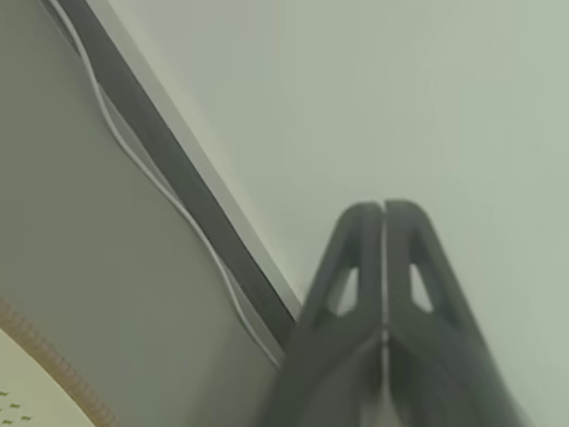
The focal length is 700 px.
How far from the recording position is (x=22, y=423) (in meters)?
0.497

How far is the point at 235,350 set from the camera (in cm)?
90.3

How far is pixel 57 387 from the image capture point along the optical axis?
0.472 m

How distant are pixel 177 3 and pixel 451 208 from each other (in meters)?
0.369

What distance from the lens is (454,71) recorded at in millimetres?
671

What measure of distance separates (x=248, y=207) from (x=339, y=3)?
0.968ft

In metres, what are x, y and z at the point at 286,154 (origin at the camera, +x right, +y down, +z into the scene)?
(0.006, -0.068, 0.797)

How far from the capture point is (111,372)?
0.715 meters

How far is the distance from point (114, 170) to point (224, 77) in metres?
0.156

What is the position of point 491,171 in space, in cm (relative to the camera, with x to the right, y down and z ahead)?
(22.6, -4.5, 73.0)

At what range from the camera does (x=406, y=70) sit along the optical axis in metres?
0.687

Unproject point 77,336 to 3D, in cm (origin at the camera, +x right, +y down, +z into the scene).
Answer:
(-18.9, 11.4, 69.3)

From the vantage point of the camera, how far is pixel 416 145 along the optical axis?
0.738 meters

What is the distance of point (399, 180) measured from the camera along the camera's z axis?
0.772m

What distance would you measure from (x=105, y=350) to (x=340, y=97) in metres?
0.344

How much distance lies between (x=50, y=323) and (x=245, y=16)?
0.344 meters

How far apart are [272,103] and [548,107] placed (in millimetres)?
293

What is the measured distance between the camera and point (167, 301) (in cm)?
81.4
